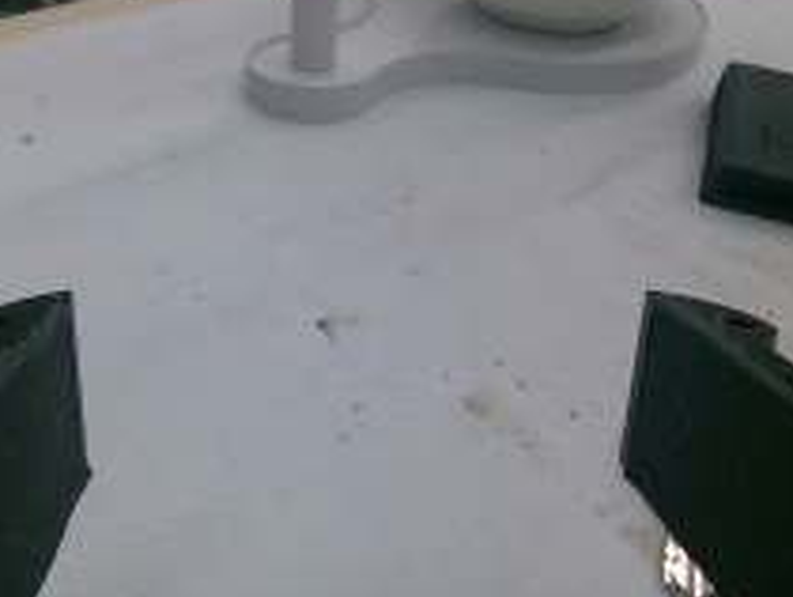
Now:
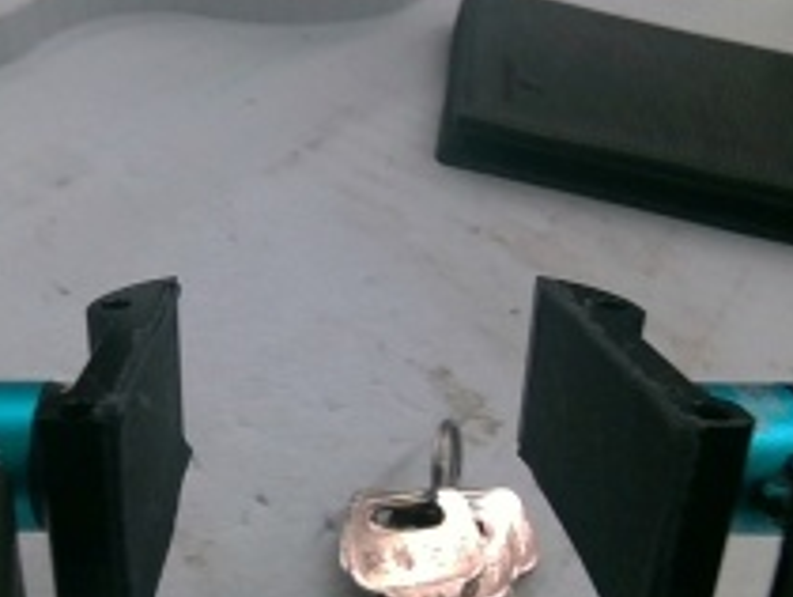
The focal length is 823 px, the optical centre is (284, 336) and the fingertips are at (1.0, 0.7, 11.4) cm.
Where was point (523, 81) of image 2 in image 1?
[778, 140]
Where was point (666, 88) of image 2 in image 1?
out of view
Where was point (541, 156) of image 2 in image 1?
out of view
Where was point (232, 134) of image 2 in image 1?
[529, 174]
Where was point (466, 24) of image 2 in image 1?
[725, 95]
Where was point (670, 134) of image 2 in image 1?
out of view
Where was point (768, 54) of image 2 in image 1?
out of view
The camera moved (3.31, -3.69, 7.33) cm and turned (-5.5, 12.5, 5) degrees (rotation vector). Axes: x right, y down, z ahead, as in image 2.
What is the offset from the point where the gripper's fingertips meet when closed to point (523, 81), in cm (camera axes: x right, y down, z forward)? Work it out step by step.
Match in image 1: (778, 140)
Lens distortion: small
Corrected for the turn = (778, 140) rotated by (5.5, -12.5, -5) degrees = (549, 45)
Shift in y = 45 - 81 = -36 px
Pixels from centre = 45 - 336 = -291 px
Depth = (focal length * move down - pixels from centre * move ahead) / shift = (823 * (-3.69) - (-291) * 7.33) / (-36) = (-3036.87 - (-2133.03)) / (-36) = -903.84 / (-36) = 25.1 cm
Right of the camera = (x - centre x) * depth / focal length = (523 - 284) * 25.1 / 823 = 7.3 cm
Down from the camera = (y - centre y) * depth / focal length = (81 - 336) * 25.1 / 823 = -7.8 cm
From the fingertips = (right, down, depth) - fingertips = (7.3, -7.8, 25.1) - (1.0, 0.7, 11.4) = (6.3, -8.5, 13.7) cm
Would the fingertips close on that exact spot? no
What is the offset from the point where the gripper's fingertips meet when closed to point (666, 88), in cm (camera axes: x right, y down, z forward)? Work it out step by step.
Match in image 1: out of view, so can't triangulate
Depth by eye: about 25.8 cm
Right of the camera = (x - centre x) * depth / focal length = (666 - 284) * 25.8 / 823 = 12.0 cm
Down from the camera = (y - centre y) * depth / focal length = (88 - 336) * 25.8 / 823 = -7.8 cm
From the fingertips = (right, down, depth) - fingertips = (12.0, -7.8, 25.8) - (1.0, 0.7, 11.4) = (11.0, -8.5, 14.4) cm
Would the fingertips close on that exact spot? no
